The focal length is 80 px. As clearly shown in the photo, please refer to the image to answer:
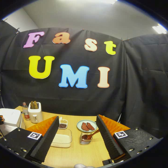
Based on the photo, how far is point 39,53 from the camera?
712 mm

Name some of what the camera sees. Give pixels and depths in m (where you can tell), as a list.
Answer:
- chopstick holder (85, 139): 0.350 m
- bench (76, 154)

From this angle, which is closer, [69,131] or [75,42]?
[69,131]

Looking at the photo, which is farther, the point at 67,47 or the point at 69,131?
the point at 67,47

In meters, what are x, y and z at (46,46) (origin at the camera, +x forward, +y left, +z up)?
(0.728, 0.447, 0.531)

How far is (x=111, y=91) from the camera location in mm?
954

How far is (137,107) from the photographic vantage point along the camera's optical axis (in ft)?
2.34

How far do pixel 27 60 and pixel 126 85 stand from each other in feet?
4.42

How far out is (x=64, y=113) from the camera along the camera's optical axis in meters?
0.84

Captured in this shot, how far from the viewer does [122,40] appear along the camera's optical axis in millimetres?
1003

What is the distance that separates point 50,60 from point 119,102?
3.527ft

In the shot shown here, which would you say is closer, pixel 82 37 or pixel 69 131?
pixel 69 131

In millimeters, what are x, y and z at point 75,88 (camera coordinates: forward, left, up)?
(861, 95, -54)

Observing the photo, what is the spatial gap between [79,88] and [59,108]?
373 millimetres

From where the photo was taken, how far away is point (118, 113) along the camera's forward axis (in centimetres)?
93.7

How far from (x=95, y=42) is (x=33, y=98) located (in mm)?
1186

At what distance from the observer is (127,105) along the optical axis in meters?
0.83

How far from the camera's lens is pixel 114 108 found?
3.083 ft
